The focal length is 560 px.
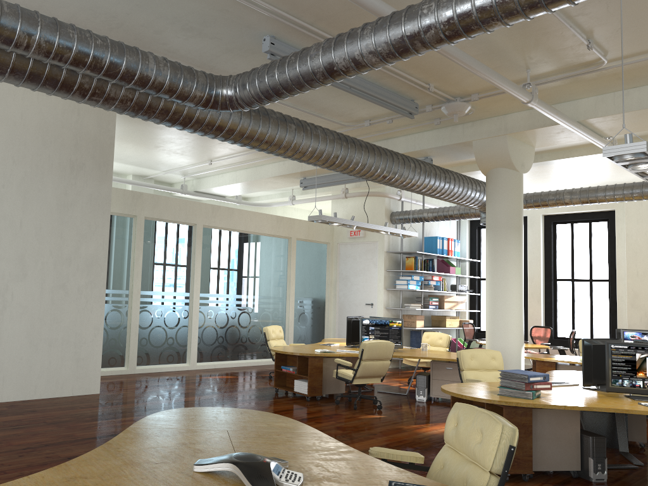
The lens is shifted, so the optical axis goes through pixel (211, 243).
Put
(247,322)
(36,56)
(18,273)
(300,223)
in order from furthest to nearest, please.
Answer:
(300,223)
(247,322)
(18,273)
(36,56)

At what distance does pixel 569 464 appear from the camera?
5.34 m

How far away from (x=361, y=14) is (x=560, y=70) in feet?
9.55

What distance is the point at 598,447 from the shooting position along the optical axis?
530 cm

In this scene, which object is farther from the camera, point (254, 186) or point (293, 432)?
point (254, 186)

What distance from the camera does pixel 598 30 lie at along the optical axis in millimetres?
5706

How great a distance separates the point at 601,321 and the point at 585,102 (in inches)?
561

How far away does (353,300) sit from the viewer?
1407 cm

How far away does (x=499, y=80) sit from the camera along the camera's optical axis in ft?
20.0

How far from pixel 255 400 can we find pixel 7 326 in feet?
12.5

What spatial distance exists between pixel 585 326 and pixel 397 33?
1907 centimetres

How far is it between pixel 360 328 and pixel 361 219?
16.5ft

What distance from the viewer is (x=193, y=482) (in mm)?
2573

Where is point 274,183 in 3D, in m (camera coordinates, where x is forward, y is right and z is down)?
(12.72, 1.43, -1.36)

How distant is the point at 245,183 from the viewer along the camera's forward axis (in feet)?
42.2

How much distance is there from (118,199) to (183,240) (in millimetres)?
1748

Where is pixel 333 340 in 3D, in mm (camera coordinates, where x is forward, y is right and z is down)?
(11412, 2466, 1988)

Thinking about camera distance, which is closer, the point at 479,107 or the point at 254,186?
the point at 479,107

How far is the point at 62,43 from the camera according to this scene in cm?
436

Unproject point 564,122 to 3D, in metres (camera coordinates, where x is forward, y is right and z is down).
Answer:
(7.33, 4.61, -1.57)

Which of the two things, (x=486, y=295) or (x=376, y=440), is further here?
(x=486, y=295)

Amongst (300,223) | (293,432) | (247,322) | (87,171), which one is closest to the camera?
(293,432)

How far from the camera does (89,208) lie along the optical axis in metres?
8.57
